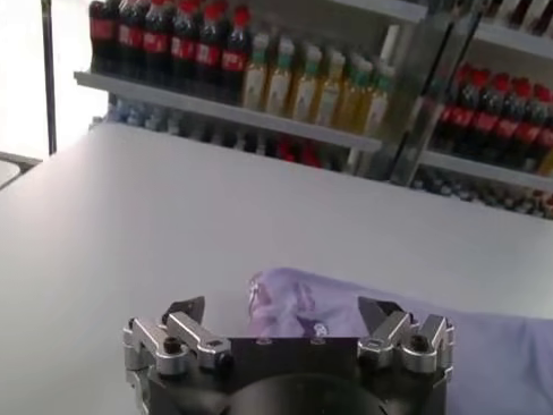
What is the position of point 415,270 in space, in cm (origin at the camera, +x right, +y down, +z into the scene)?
(15.0, 6.8, 40.9)

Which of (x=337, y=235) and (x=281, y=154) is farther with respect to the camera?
(x=281, y=154)

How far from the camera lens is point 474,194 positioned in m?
1.37

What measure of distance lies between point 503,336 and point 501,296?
8.9 cm

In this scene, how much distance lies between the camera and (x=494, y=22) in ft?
3.43

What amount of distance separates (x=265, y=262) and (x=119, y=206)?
0.16 m

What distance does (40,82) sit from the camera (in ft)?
5.38

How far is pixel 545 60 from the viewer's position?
4.534ft

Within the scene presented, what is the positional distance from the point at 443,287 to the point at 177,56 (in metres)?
0.91

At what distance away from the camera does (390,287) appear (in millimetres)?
370

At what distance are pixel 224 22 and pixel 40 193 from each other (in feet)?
2.68

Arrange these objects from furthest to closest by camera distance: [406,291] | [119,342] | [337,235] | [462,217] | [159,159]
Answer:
[462,217]
[159,159]
[337,235]
[406,291]
[119,342]

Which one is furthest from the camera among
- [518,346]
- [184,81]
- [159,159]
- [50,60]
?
[184,81]

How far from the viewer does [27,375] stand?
0.20m

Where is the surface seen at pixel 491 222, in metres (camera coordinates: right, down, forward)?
(0.325, 0.023, 0.577)

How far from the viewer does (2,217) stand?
0.32 metres

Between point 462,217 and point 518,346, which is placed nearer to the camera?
point 518,346

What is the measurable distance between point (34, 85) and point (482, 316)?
1940 mm

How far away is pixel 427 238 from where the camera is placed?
0.48m

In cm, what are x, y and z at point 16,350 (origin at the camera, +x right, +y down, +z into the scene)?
(-15.8, 8.7, 21.7)

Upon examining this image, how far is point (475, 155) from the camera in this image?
46.46 inches

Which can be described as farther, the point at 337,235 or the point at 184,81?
the point at 184,81

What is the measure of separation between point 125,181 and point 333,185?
28.9 centimetres
